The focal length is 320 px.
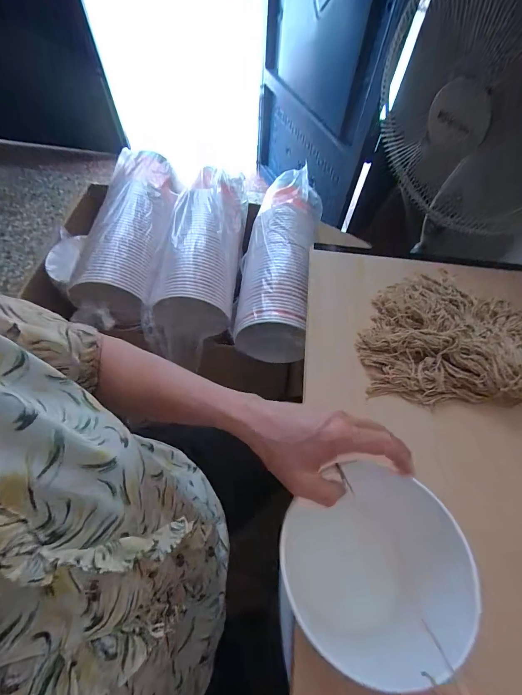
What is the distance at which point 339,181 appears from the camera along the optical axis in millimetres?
1344

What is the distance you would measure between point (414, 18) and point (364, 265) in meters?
0.789

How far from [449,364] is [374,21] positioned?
102.3 cm

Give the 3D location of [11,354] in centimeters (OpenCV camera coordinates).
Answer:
(-16.9, 0.5, 21.3)

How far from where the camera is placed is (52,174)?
1.715m

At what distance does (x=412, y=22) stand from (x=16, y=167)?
196.2 cm

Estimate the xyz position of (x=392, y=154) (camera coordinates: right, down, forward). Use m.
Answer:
(0.462, -0.678, 1.108)

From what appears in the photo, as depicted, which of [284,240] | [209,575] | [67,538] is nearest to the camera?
[67,538]

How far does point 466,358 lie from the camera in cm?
48.8

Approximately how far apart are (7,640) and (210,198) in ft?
2.483

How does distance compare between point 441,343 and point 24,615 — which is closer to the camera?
point 24,615

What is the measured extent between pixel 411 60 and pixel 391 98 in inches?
4.55

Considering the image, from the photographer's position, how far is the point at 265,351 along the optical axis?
2.333ft

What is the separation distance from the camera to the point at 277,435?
10.89 inches

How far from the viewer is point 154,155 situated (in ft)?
2.814

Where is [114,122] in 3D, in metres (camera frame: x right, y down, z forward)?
(-0.730, -1.123, 1.572)

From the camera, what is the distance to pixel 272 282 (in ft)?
2.104

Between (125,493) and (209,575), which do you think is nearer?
(125,493)

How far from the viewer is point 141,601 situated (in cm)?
23.6

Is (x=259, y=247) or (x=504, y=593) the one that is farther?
(x=259, y=247)

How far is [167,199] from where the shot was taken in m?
0.803

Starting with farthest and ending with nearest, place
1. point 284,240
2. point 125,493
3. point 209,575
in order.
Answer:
point 284,240
point 209,575
point 125,493

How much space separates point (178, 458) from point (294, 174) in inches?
29.83
